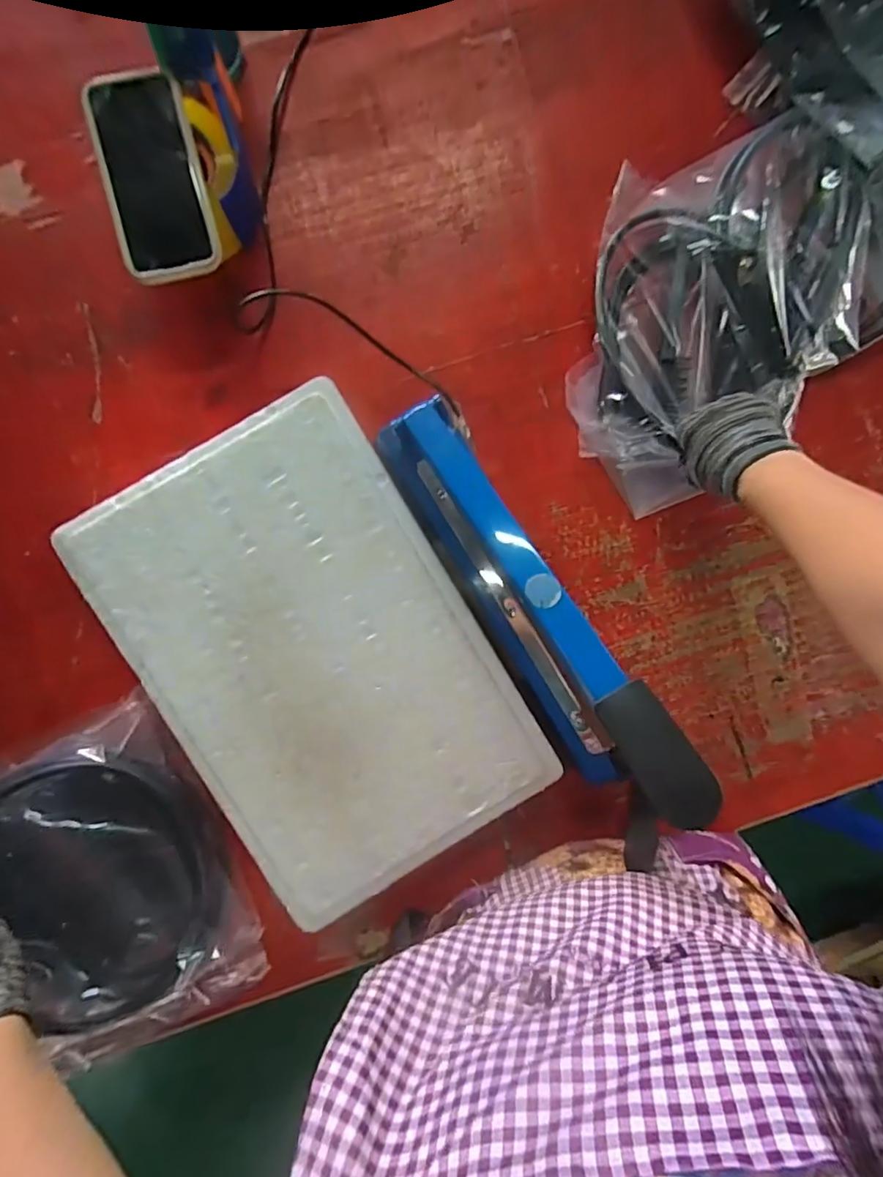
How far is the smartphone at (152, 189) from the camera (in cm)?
46.5
